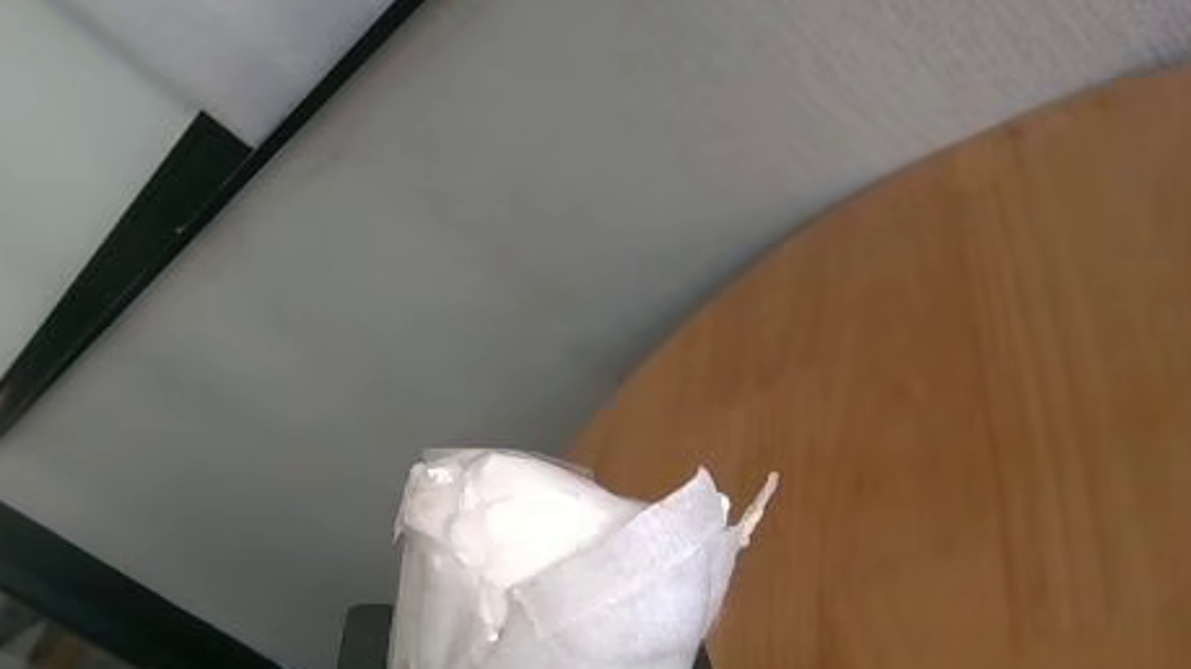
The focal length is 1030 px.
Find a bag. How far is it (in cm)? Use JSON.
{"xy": [538, 641], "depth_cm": 12.7}
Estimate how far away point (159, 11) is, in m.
0.64
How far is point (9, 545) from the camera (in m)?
2.23
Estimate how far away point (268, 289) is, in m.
0.92
